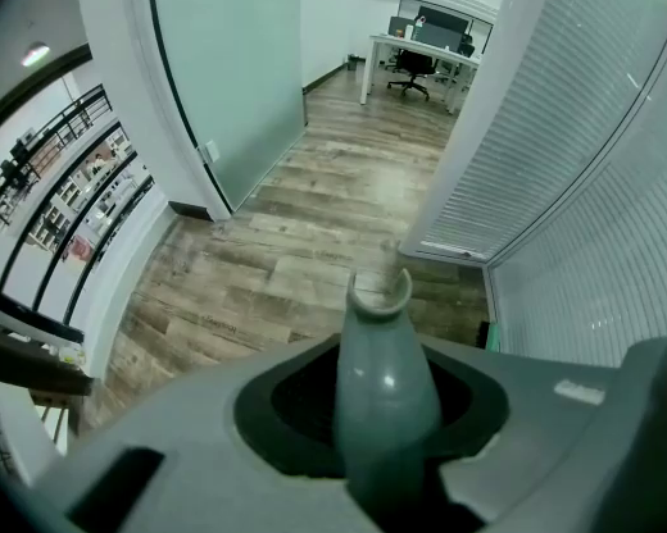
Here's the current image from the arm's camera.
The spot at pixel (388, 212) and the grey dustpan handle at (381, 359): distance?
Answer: 103.9 cm.
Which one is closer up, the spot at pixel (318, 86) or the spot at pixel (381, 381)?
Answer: The spot at pixel (381, 381).
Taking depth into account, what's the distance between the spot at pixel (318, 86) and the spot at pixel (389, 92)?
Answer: 102.8 cm.
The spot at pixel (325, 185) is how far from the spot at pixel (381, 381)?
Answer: 117.3 cm.
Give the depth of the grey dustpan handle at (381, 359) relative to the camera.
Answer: 7.8 cm.
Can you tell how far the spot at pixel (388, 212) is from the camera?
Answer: 101.8 cm.
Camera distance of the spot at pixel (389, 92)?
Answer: 204.3 cm.
